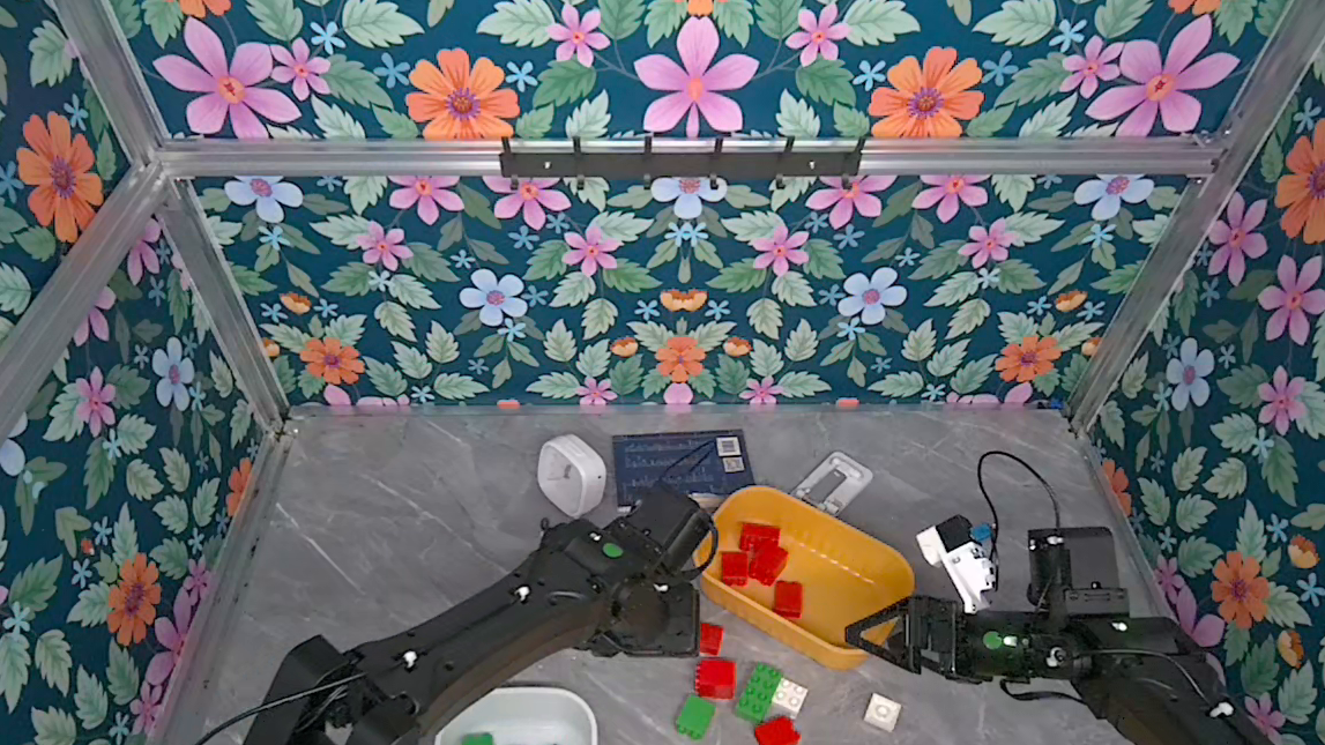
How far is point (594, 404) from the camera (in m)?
1.25
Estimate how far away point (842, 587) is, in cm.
103.7
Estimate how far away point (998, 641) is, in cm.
71.4
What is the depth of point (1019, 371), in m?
1.21
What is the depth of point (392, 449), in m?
1.19
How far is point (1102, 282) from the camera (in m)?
1.09
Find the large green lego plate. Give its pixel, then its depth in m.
(765, 682), 0.942 m
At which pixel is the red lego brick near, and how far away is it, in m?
(776, 736), 0.911 m
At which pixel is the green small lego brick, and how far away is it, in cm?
(694, 716), 92.8 cm
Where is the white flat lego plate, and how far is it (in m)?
(883, 713), 0.926 m
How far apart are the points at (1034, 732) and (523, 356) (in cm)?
79.0
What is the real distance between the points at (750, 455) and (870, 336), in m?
0.23
